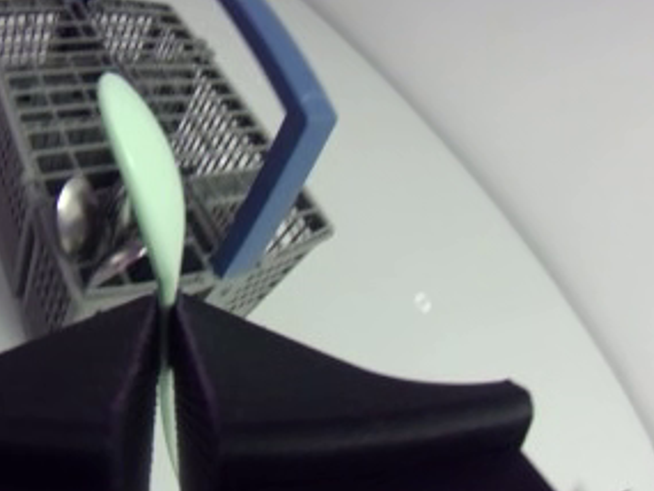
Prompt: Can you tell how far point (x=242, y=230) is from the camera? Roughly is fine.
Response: 21 centimetres

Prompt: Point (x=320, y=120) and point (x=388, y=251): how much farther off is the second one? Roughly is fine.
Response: 33 centimetres

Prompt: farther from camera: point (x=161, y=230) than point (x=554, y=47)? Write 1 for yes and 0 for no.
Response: 0

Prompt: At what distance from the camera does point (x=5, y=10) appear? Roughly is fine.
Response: 25 centimetres

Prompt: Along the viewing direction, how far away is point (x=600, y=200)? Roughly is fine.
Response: 61 centimetres

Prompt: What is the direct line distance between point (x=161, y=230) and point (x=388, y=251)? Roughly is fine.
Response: 43 centimetres

